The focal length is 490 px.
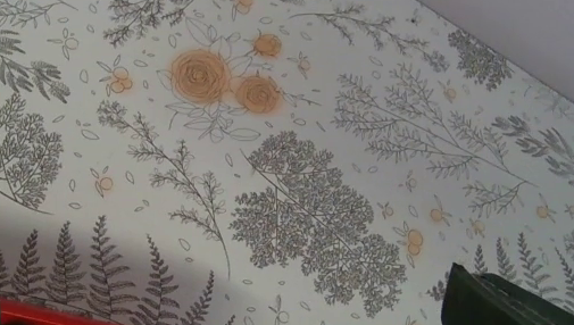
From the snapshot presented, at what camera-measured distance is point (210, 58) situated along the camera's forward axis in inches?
12.67

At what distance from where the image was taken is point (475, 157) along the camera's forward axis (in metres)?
0.373

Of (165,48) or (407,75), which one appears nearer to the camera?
(165,48)

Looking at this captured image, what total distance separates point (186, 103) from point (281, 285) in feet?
0.417

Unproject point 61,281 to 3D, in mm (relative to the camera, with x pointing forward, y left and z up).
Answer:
(258, 124, -66)

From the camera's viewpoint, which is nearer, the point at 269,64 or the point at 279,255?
the point at 279,255

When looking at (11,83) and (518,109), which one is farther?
(518,109)

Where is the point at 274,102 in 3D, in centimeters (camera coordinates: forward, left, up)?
(33.0, 0.9, 4.0)

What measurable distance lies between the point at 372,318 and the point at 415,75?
0.580 ft

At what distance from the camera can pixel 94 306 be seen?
10.27 inches

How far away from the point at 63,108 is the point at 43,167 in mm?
38

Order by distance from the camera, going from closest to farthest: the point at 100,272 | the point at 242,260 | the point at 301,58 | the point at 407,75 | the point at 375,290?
the point at 100,272 → the point at 242,260 → the point at 375,290 → the point at 301,58 → the point at 407,75

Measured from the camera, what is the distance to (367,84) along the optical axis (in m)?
0.358

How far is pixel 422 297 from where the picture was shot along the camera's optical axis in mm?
330

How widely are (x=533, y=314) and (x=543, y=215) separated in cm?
33.3

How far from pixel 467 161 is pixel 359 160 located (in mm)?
85

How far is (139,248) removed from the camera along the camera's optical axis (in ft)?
0.906

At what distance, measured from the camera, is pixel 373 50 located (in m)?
0.369

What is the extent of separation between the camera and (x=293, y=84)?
0.338 m

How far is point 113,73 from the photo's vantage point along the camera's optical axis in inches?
11.66

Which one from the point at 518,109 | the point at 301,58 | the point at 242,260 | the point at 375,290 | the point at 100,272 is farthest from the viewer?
the point at 518,109

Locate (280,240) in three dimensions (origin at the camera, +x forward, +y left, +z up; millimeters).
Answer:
(307, 5, -48)

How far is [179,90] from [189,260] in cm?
10.8
